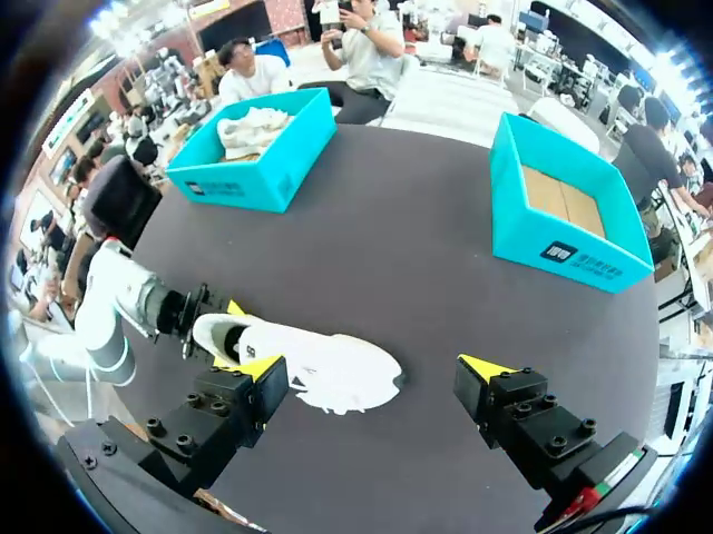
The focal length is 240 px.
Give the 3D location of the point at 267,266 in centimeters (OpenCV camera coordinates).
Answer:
(-19.2, -1.4, 40.2)

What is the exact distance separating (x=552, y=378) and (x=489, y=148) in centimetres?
54.8

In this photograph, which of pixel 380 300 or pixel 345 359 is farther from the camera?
pixel 380 300

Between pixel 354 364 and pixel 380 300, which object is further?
pixel 380 300

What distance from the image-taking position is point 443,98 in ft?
6.427

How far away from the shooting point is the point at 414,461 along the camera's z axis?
262mm

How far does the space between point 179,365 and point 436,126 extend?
7.397ft

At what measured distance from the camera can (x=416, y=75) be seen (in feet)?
7.502

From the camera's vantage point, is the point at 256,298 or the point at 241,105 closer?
the point at 256,298

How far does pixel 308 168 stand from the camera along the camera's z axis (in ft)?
1.583

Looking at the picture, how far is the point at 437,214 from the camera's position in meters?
0.419

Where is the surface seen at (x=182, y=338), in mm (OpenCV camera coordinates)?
(-314, 107, 282)

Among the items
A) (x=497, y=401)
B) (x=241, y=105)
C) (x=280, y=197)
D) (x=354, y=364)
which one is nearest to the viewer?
(x=497, y=401)

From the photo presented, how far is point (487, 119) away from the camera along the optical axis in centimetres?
178.5

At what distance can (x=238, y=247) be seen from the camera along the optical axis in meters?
0.425

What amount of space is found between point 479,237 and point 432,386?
0.269 m

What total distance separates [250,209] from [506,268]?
537 mm

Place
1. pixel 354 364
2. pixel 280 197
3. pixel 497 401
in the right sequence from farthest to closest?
pixel 280 197
pixel 354 364
pixel 497 401

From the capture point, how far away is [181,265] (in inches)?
16.79

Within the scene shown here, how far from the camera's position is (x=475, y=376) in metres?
0.087

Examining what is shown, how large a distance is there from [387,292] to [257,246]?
0.268 meters

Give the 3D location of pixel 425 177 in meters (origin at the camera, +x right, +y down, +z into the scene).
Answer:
(0.111, -0.204, 0.458)

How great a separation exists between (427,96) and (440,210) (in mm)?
2452
